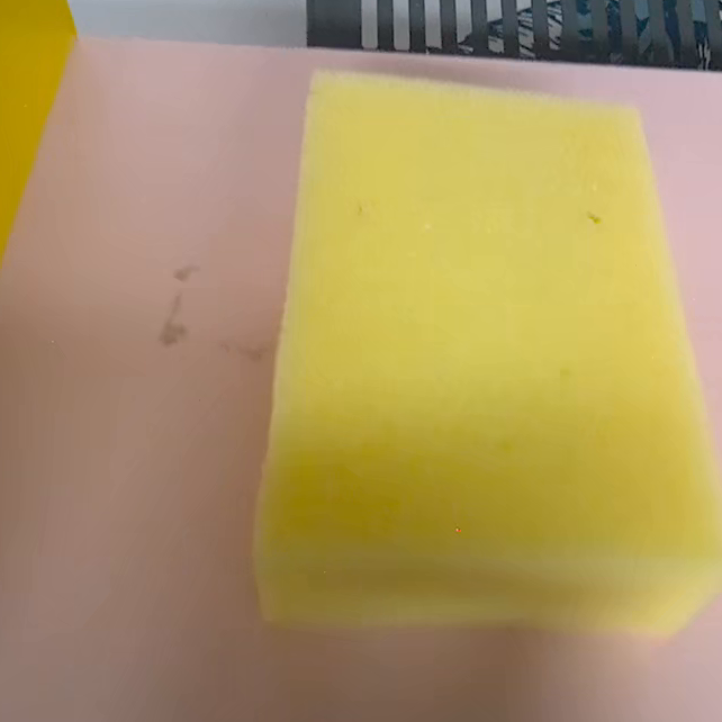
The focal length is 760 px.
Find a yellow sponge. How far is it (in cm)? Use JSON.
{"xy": [488, 483], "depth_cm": 11.3}
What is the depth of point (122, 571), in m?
0.127
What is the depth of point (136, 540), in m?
0.130
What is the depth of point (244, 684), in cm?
12.0
